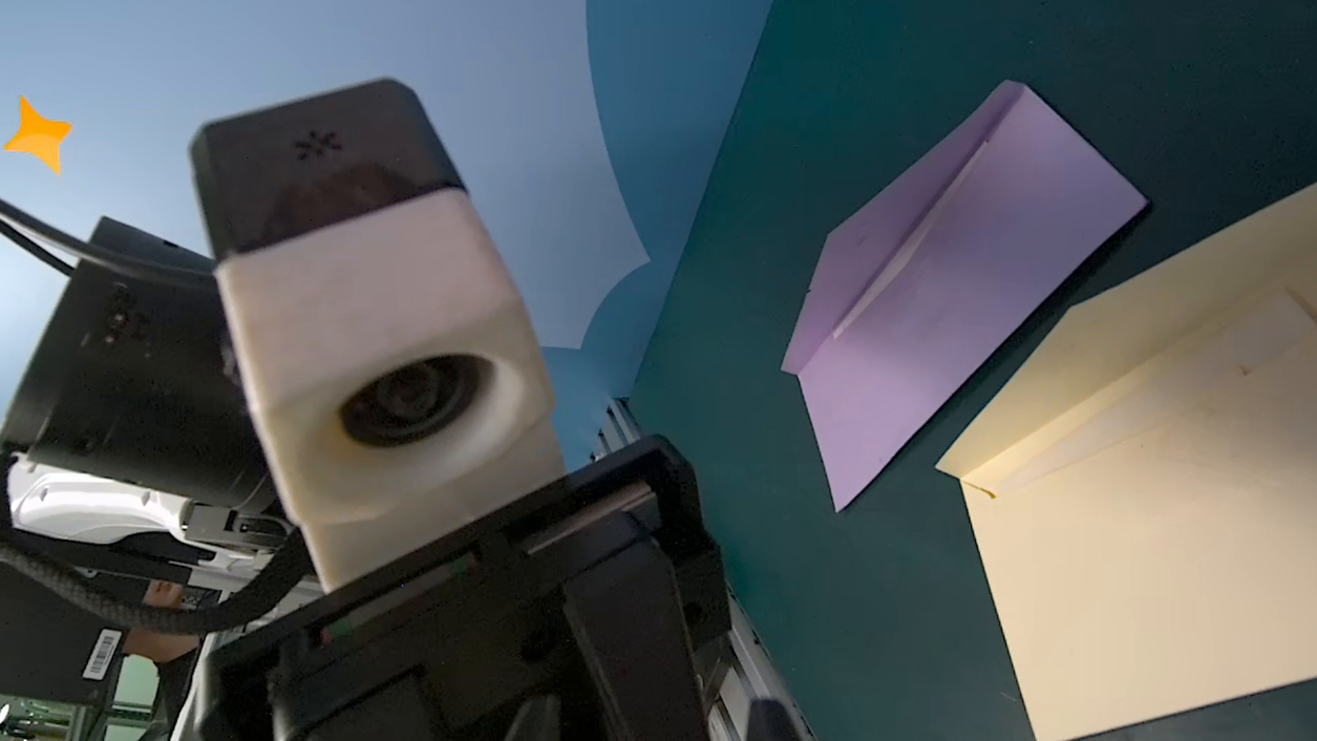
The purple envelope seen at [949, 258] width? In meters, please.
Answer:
Around 0.109 meters across.
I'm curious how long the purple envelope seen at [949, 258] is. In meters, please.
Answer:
Roughly 0.210 meters at its longest.
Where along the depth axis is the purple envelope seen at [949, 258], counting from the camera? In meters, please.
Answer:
It's roughly 0.395 meters from the lens.
